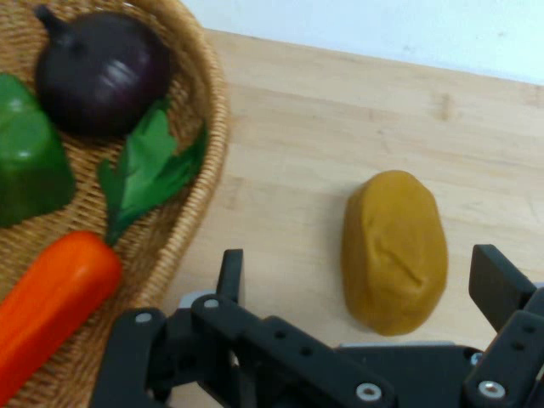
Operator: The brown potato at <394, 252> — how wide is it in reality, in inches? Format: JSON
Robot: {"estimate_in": 2.5}
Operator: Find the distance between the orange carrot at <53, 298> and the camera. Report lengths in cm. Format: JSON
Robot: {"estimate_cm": 26.8}
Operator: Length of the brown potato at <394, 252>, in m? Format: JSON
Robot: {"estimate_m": 0.096}
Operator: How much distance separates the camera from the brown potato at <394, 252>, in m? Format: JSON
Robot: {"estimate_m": 0.276}
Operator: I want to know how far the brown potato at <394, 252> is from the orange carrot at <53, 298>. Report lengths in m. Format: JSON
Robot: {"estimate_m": 0.180}
